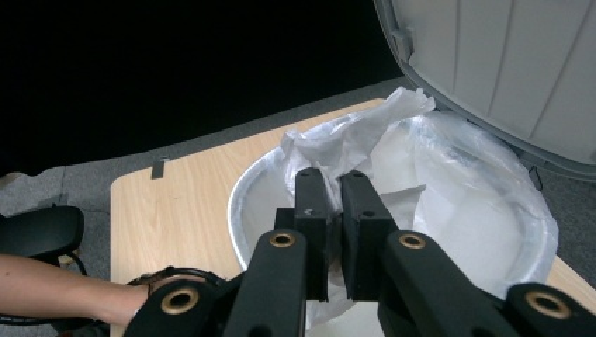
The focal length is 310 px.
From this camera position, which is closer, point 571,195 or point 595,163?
point 595,163

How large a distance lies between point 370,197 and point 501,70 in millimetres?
168

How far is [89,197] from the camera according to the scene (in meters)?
1.398

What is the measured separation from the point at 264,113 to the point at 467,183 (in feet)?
4.001

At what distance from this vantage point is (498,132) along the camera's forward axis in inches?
9.05

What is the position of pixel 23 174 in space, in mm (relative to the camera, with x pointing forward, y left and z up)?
(1492, 1350, -32)

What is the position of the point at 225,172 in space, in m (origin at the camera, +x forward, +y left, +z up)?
(0.573, 0.135, -0.007)

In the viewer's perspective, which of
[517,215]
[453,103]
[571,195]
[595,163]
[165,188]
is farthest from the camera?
[571,195]

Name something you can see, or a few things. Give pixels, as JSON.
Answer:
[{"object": "clear bag liner", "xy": [478, 190]}, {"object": "crumpled white sheet", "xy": [352, 138]}]

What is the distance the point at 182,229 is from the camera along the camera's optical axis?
0.491 m

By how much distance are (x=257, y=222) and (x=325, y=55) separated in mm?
1187

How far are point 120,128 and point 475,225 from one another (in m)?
1.268

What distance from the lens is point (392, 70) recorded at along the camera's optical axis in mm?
1531

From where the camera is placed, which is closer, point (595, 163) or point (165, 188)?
point (595, 163)

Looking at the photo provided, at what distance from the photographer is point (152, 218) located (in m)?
0.507

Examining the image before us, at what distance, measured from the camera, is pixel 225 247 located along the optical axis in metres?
0.466

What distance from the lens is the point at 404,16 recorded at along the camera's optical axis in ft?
0.758

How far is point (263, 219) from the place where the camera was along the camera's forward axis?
25.4cm
